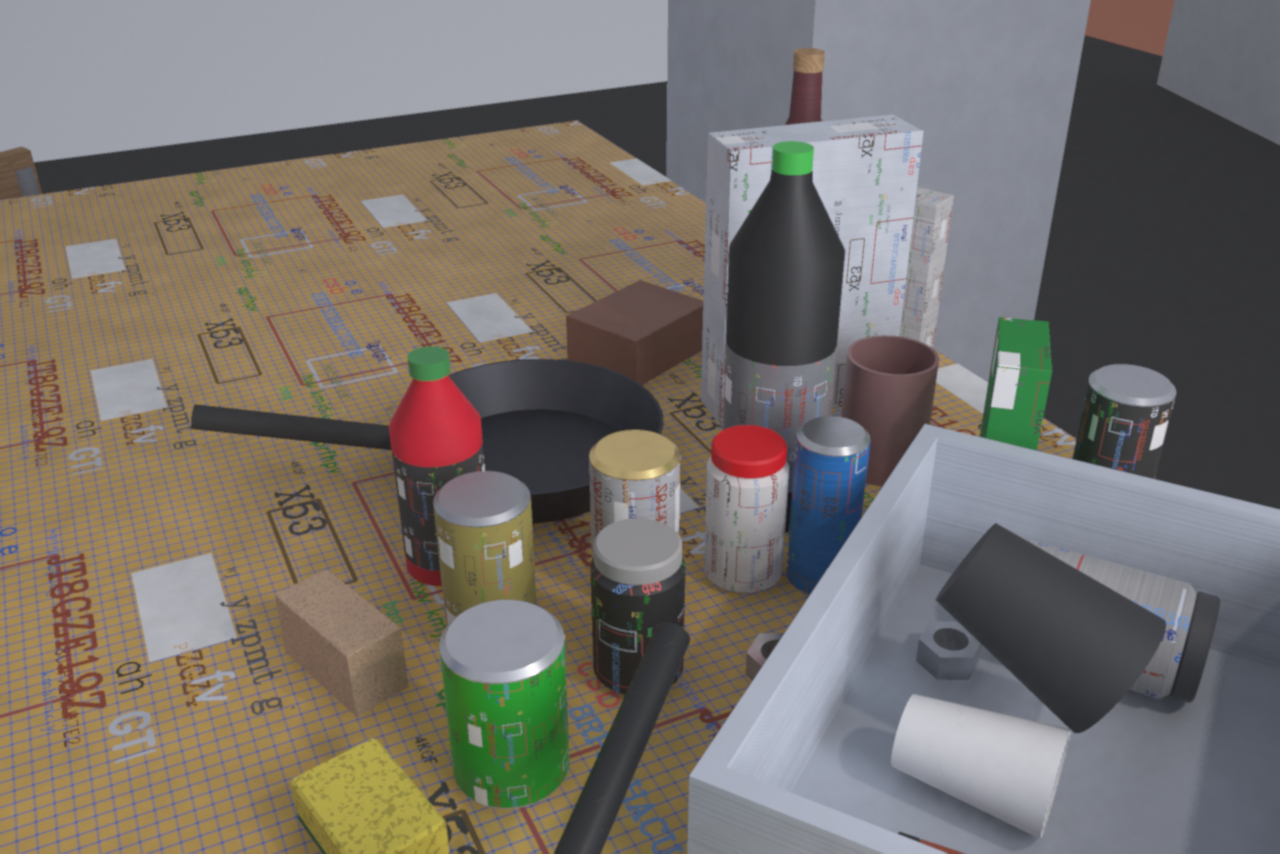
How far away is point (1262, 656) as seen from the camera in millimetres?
847

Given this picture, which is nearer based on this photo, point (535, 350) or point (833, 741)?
point (833, 741)

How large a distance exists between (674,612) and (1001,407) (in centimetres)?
30.6

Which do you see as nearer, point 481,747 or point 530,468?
point 481,747

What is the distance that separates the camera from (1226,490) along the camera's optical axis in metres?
2.613

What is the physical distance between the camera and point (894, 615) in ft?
2.941

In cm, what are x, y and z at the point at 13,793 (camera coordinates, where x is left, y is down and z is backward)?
(39.2, 22.9, -75.3)

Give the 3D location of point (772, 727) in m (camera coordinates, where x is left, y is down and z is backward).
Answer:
(-0.074, 0.167, -0.671)

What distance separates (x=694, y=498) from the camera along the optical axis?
1038mm

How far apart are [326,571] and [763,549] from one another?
319 millimetres

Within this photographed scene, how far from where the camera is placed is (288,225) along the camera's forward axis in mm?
1609

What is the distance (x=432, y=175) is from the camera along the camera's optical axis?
178.6 centimetres

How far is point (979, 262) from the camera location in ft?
7.780

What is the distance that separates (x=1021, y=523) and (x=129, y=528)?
2.347ft

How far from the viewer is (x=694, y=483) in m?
1.059

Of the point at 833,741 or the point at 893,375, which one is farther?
the point at 893,375

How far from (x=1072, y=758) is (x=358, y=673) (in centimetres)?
46.6
